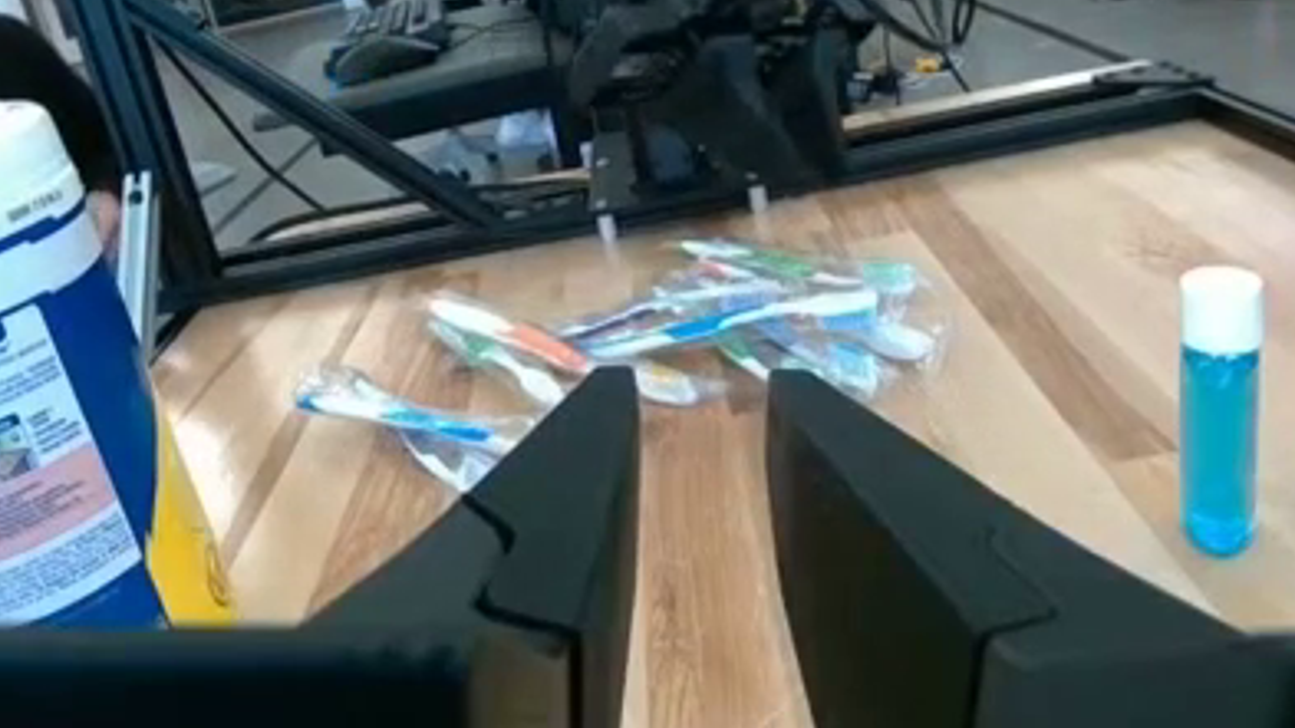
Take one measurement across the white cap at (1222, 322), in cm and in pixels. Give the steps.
True span ≈ 2.6 cm
Opposite edges: (1222, 268), (1222, 354)
Span in the image = 354 - 268 = 86 px
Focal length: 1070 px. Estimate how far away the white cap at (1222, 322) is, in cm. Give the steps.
Distance from the camera = focal length · true span / span in the image = 1070 · 2.6 / 86 = 32.3 cm
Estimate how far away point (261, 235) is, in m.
0.856
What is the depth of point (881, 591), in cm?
7.4
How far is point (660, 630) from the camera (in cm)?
36.4
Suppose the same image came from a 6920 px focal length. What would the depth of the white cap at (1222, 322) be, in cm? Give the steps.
Distance from the camera = focal length · true span / span in the image = 6920 · 2.6 / 86 = 209.2 cm
